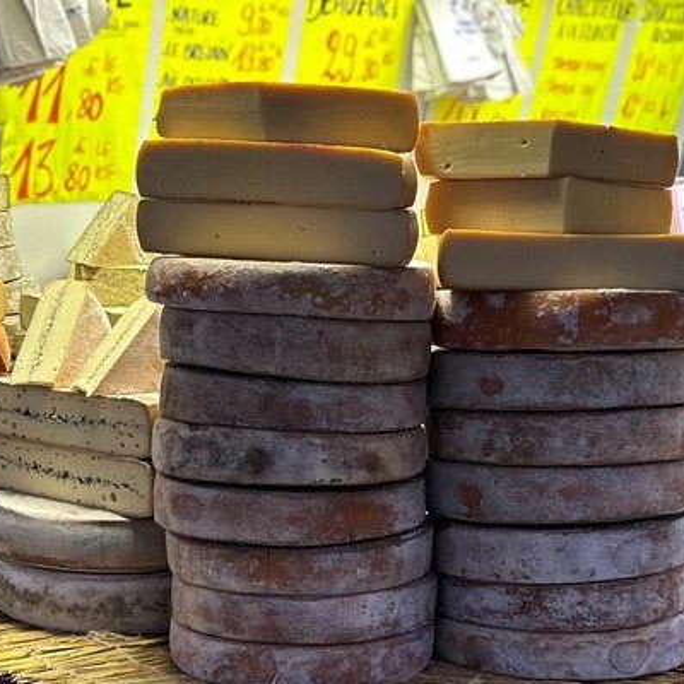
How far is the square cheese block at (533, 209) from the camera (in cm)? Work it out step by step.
Opposite edges: (425, 206), (673, 206)
True size ~ 34.5 cm
Size in the image = 673 - 425 = 248 px
Focal length ~ 1540 px
Distance = focal length * true size / size in the image = 1540 * 34.5 / 248 = 214.2 cm
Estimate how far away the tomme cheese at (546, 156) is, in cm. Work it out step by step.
Opposite edges: (415, 148), (680, 155)
True size ~ 36.7 cm
Size in the image = sqrt((680 - 415)**2 + (155 - 148)**2) = 265 px
Distance = focal length * true size / size in the image = 1540 * 36.7 / 265 = 213.3 cm
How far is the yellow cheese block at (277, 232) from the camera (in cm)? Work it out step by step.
Opposite edges: (136, 226), (418, 239)
True size ~ 37.4 cm
Size in the image = sqrt((418 - 136)**2 + (239 - 226)**2) = 282 px
Distance = focal length * true size / size in the image = 1540 * 37.4 / 282 = 204.2 cm
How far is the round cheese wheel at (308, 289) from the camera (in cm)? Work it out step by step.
Opposite edges: (146, 283), (433, 296)
True size ~ 37.4 cm
Size in the image = sqrt((433 - 146)**2 + (296 - 283)**2) = 287 px
Distance = focal length * true size / size in the image = 1540 * 37.4 / 287 = 200.7 cm
